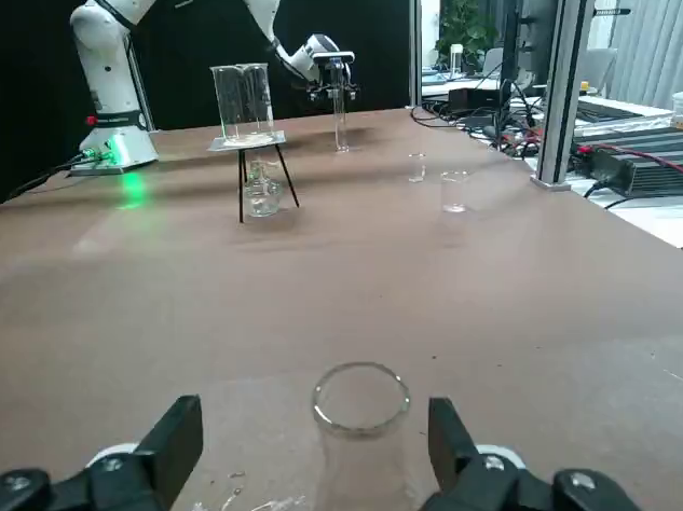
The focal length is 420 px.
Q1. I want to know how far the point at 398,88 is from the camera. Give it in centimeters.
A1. approx. 181.1 centimeters

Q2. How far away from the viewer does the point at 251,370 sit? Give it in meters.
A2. approx. 0.384 meters

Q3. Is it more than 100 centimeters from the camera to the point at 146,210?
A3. no

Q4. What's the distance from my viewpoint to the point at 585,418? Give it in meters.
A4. approx. 0.307 meters

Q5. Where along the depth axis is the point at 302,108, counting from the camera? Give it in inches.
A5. approx. 72.4 inches

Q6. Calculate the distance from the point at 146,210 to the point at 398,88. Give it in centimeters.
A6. approx. 133.1 centimeters

